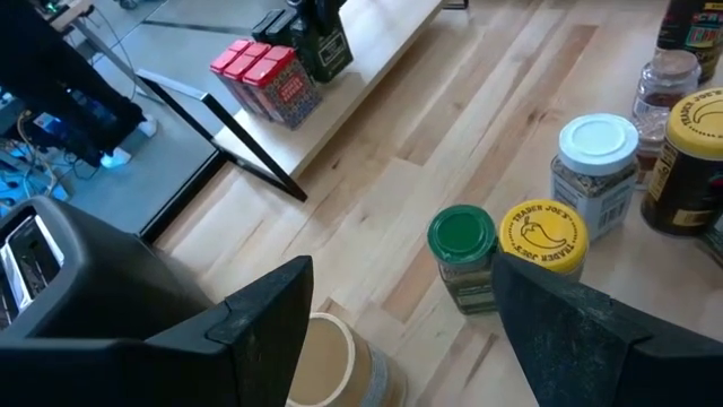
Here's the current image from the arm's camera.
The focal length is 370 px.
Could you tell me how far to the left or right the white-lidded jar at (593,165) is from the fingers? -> Probably 13.7 cm to the right.
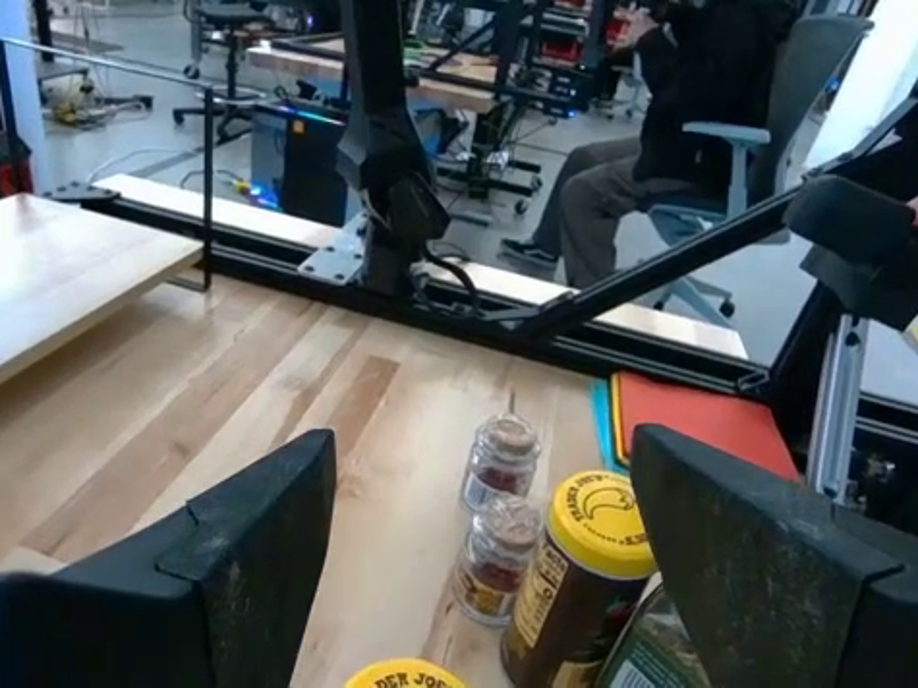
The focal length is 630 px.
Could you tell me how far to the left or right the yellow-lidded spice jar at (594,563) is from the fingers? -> Probably 5.8 cm to the right.
